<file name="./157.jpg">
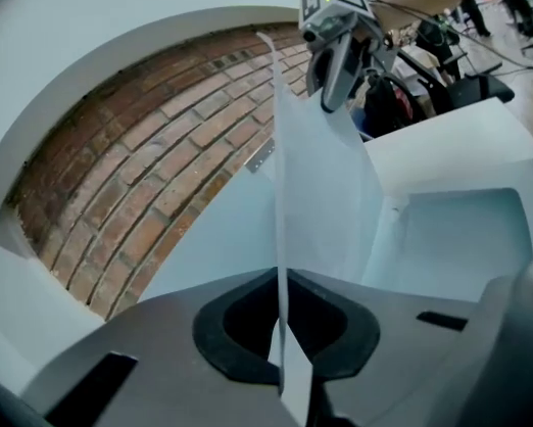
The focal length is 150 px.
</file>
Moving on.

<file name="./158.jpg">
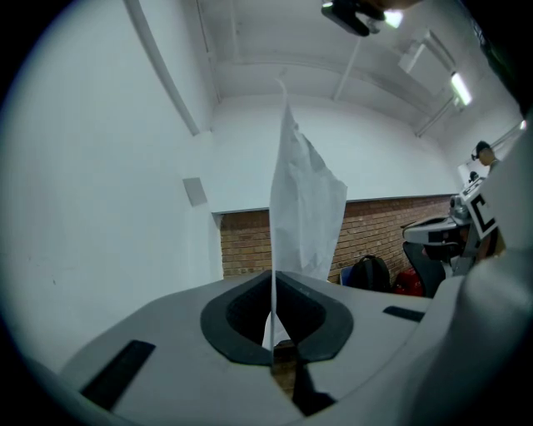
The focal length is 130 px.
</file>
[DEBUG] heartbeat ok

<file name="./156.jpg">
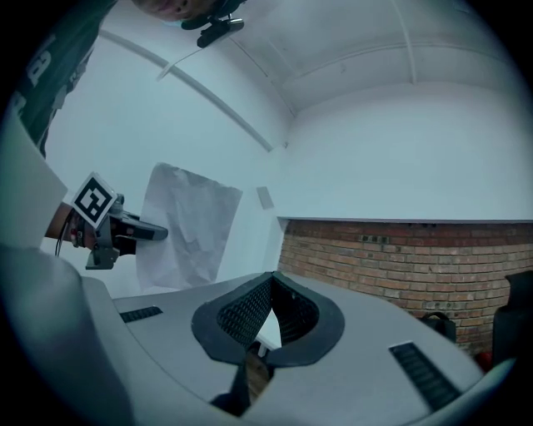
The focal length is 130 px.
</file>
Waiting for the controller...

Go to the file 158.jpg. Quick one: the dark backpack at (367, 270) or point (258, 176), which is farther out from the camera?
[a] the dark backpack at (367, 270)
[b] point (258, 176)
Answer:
b
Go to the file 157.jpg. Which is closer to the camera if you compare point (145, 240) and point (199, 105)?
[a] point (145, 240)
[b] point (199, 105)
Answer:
a
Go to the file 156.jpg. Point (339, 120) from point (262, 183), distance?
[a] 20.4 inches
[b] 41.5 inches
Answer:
b
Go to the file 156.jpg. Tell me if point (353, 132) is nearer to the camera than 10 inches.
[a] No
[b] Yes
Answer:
a
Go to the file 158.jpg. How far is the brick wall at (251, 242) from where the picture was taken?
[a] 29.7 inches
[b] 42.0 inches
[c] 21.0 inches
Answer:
b
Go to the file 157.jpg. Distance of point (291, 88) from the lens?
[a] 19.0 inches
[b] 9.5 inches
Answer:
a
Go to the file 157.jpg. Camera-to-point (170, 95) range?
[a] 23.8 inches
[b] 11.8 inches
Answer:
b
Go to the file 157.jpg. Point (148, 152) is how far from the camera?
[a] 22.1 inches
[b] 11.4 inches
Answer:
b
